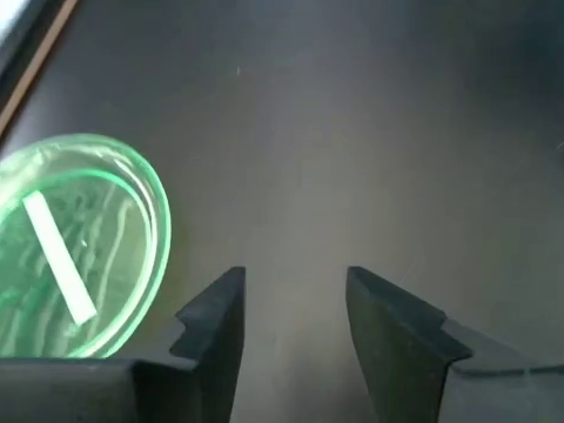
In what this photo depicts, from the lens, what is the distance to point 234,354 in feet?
0.273

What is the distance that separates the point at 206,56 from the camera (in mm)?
272

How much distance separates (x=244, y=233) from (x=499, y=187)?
0.132 m

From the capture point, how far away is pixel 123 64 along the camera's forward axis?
284mm

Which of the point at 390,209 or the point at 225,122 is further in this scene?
the point at 225,122

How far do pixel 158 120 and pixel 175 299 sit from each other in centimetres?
12.5

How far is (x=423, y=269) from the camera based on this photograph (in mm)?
185

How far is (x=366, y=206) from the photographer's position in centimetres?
20.4

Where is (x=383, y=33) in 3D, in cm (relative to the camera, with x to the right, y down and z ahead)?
(6.6, -11.7, 25.5)

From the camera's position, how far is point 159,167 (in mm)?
236

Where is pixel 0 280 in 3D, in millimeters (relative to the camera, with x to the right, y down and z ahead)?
(-169, 41, 216)

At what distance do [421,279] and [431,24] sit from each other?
0.559ft

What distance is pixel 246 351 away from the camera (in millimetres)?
181

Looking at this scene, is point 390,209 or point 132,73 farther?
point 132,73

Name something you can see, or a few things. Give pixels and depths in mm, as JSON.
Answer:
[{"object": "green plate", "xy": [116, 249], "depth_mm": 214}]

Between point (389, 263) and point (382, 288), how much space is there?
102mm

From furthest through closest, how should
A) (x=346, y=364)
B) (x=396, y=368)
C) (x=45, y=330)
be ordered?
(x=45, y=330) → (x=346, y=364) → (x=396, y=368)

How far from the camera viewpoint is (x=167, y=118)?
9.96 inches
